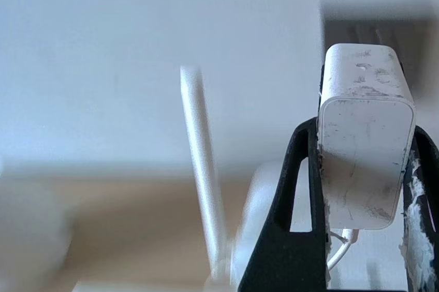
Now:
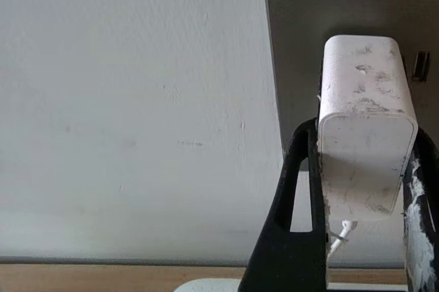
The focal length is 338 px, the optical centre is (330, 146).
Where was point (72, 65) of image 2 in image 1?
[225, 51]
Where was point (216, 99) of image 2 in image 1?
[299, 68]
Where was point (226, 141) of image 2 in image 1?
[302, 93]
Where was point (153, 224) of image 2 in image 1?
[251, 150]
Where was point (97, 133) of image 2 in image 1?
[229, 90]
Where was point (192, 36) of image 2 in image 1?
[290, 34]
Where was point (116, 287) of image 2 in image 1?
[228, 190]
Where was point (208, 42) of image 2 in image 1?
[298, 37]
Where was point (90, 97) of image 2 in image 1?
[230, 69]
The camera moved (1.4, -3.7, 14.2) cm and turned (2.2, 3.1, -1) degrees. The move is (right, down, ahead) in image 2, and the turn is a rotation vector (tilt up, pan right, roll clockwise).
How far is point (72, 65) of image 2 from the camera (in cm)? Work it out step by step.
Same point in image 1: (225, 51)
Lens distortion: small
With the camera's turn undone = (225, 51) rotated by (-2.2, -3.1, 1) degrees = (207, 61)
Disparity in x = 207 − 72 = 135 px
Pixels from centre = 207 − 330 = -123 px
Depth = (focal length × move right − pixels from centre × move ahead) / disparity = (338 × 1.4 − (-123) × 14.2) / 135 = (473.2 − (-1746.6)) / 135 = 2219.8 / 135 = 16.4 cm
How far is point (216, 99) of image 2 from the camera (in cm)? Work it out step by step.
Same point in image 1: (299, 68)
Lens distortion: small
With the camera's turn undone = (299, 68) rotated by (-2.2, -3.1, 1) degrees = (282, 80)
Disparity in x = 282 − 216 = 66 px
Pixels from centre = 282 − 330 = -48 px
Depth = (focal length × move right − pixels from centre × move ahead) / disparity = (338 × 1.4 − (-48) × 14.2) / 66 = (473.2 − (-681.6)) / 66 = 1154.8 / 66 = 17.5 cm
